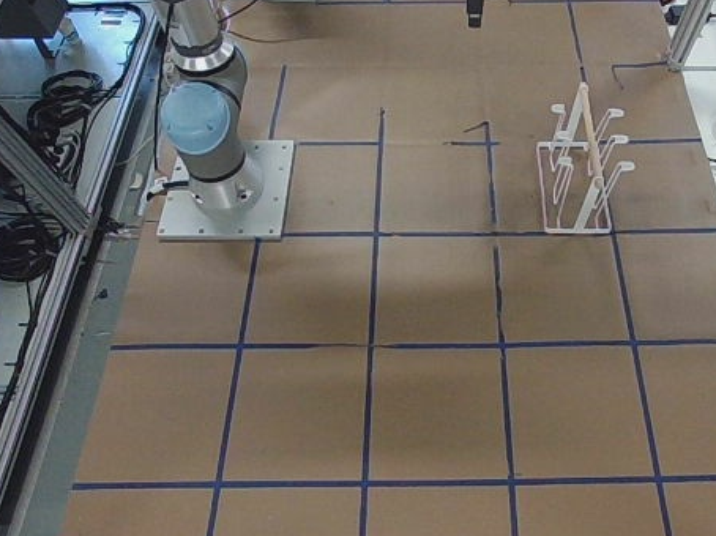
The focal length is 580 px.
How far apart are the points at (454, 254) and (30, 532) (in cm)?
150.4
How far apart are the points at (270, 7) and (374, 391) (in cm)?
107.1
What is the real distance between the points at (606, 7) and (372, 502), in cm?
132.1
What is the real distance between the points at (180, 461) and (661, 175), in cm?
108.3
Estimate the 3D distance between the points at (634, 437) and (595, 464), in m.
0.08
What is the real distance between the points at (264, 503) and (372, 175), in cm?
67.4
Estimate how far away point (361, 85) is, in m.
1.39
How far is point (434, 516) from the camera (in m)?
0.92
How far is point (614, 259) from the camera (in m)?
1.15
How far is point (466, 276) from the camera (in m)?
1.13
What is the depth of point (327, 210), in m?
1.21
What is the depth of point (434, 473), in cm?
95.5
